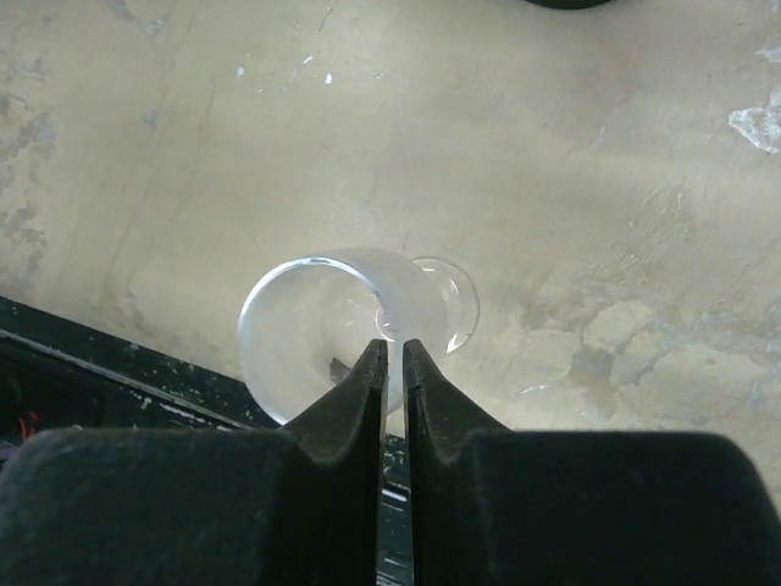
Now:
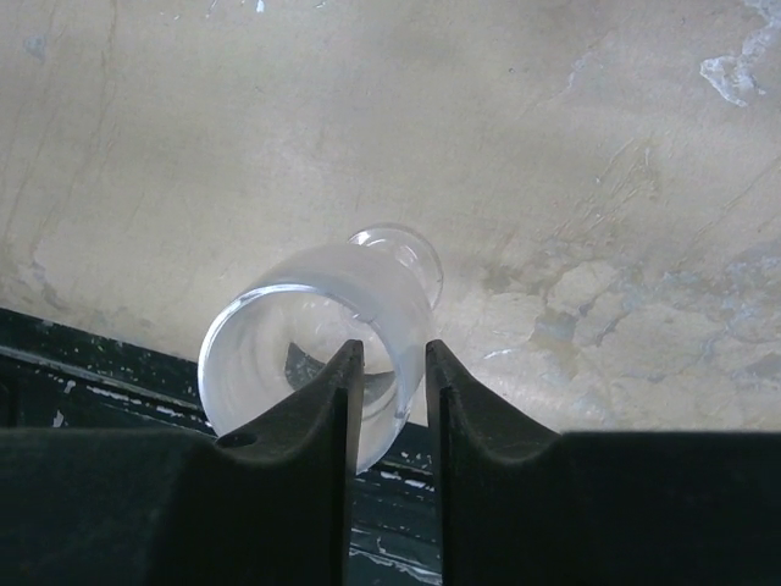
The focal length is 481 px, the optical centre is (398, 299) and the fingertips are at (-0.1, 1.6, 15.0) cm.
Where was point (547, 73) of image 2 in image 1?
[579, 127]
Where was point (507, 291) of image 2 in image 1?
[543, 327]
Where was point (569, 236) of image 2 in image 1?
[604, 275]
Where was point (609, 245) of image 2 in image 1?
[644, 285]
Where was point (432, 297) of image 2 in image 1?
[472, 331]
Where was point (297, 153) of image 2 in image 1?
[353, 199]
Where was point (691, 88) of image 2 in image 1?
[720, 137]
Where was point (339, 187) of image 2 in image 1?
[389, 229]
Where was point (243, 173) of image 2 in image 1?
[306, 217]
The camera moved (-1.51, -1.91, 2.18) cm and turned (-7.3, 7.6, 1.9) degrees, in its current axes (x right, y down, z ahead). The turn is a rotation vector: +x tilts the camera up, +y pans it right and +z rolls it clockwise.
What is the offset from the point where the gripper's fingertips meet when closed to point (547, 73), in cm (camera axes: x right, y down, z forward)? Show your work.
Match in image 1: (579, 127)
Lens distortion: small
Corrected for the turn = (579, 127) rotated by (7.3, -7.6, -1.9) degrees = (510, 58)
Shift in x = 510 - 547 = -37 px
Pixels from centre = 510 - 398 = 112 px
Depth = (focal length * move right - pixels from centre * move ahead) / shift = (481 * (-1.51) - 112 * 2.18) / (-37) = (-726.31 - 244.16) / (-37) = -970.47 / (-37) = 26.2 cm
Right of the camera = (x - centre x) * depth / focal length = (547 - 398) * 26.2 / 481 = 8.1 cm
Down from the camera = (y - centre y) * depth / focal length = (73 - 299) * 26.2 / 481 = -12.3 cm
From the fingertips = (right, down, depth) - fingertips = (8.1, -12.3, 26.2) - (-0.1, 1.6, 15.0) = (8.2, -13.9, 11.2) cm
Between the fingers? no
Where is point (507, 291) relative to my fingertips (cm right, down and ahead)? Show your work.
Match in image 1: (543, 327)
Lens distortion: small
Corrected for the turn = (543, 327) rotated by (7.3, -7.6, -1.9) degrees = (476, 262)
Shift in x = 476 - 507 = -31 px
Pixels from centre = 476 - 398 = 78 px
Depth = (focal length * move right - pixels from centre * move ahead) / shift = (481 * (-1.51) - 78 * 2.18) / (-31) = (-726.31 - 170.04) / (-31) = -896.35 / (-31) = 28.9 cm
Right of the camera = (x - centre x) * depth / focal length = (507 - 398) * 28.9 / 481 = 6.5 cm
Down from the camera = (y - centre y) * depth / focal length = (291 - 299) * 28.9 / 481 = -0.5 cm
From the fingertips = (right, down, depth) - fingertips = (6.5, -0.5, 28.9) - (-0.1, 1.6, 15.0) = (6.6, -2.1, 13.9) cm
Between the fingers? no
